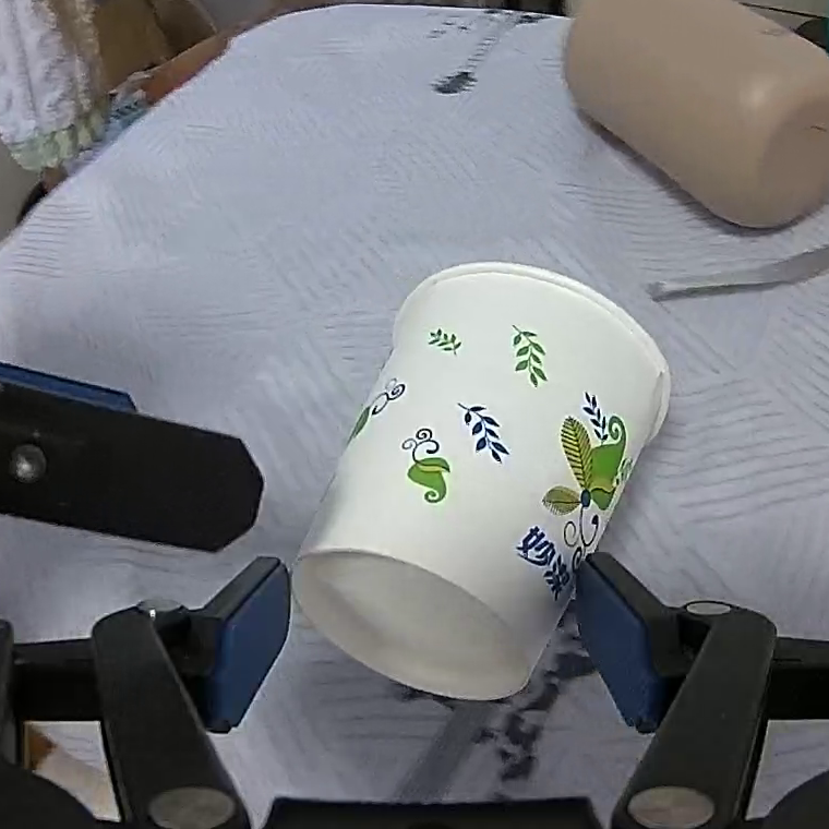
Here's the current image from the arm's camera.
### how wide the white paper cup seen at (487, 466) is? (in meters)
0.052m.

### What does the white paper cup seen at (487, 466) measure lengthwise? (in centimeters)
8.7cm.

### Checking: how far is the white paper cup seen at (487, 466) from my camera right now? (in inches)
5.6in.

